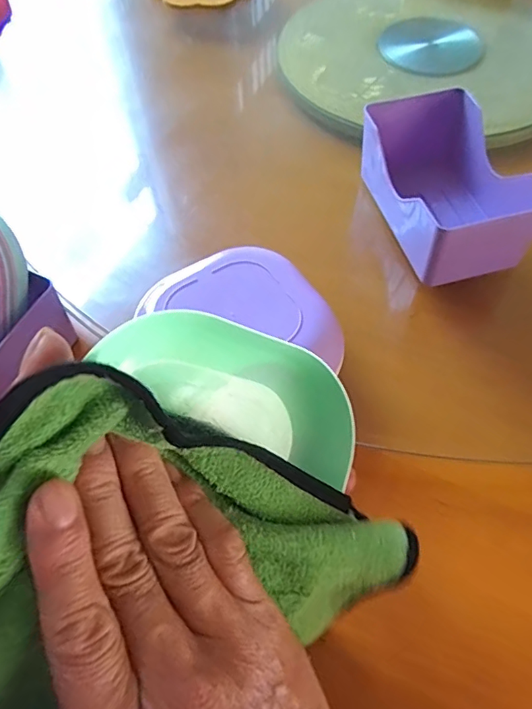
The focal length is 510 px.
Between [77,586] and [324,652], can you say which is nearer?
[77,586]

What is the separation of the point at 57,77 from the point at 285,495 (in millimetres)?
1606

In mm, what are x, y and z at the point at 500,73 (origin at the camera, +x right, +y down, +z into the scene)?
(249, -297, 544)

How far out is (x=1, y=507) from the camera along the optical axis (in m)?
0.162

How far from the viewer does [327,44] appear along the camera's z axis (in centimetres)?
58.7

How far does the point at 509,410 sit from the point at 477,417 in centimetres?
2.8

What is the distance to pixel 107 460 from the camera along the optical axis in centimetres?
19.0

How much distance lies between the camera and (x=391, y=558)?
23.0 cm

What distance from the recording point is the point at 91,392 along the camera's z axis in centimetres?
17.7

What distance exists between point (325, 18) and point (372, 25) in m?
0.055

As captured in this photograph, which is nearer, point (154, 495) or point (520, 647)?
point (154, 495)

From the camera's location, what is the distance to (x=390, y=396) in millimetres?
352

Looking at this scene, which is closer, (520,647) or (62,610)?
(62,610)

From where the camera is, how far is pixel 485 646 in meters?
0.285

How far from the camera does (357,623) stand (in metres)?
0.292

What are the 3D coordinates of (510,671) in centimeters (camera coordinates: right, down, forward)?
(13.7, 17.8, 27.7)

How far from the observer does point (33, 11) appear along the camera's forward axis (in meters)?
1.297

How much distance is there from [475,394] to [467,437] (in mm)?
47

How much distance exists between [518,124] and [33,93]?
1394 mm

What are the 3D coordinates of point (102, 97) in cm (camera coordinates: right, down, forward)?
(-49.5, -77.7, 159.6)

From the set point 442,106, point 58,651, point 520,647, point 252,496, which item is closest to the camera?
point 58,651

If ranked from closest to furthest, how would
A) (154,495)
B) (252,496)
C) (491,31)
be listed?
(154,495)
(252,496)
(491,31)

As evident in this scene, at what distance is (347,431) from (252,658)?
102mm
